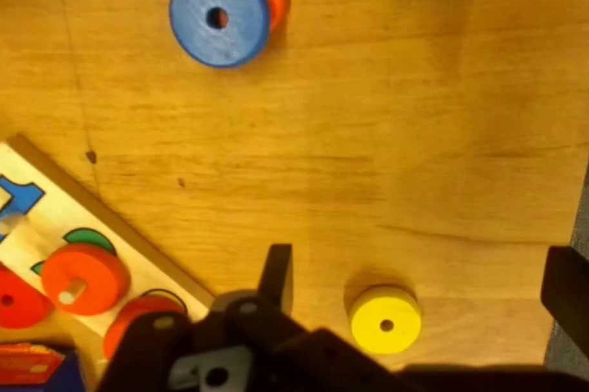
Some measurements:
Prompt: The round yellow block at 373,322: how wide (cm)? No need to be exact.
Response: 4 cm

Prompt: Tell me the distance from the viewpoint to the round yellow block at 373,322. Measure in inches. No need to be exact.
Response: 9 in

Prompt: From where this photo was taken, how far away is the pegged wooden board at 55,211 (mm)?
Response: 217 mm

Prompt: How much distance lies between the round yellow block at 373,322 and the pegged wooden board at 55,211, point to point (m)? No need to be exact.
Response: 0.16 m

